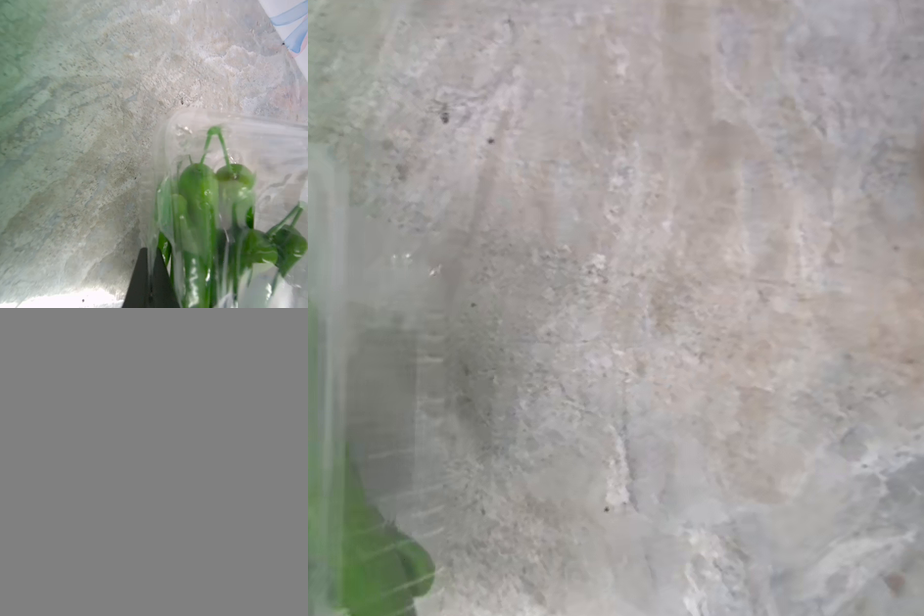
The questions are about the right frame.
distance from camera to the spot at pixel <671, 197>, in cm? 21.8 cm
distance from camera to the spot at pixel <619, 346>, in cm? 22.1 cm
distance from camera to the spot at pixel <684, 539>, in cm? 21.0 cm
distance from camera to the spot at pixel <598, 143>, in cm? 22.8 cm
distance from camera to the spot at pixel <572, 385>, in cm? 22.6 cm
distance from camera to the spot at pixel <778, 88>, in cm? 20.9 cm
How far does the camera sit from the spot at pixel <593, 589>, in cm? 21.9 cm
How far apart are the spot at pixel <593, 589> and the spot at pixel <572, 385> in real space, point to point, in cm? 6.4 cm
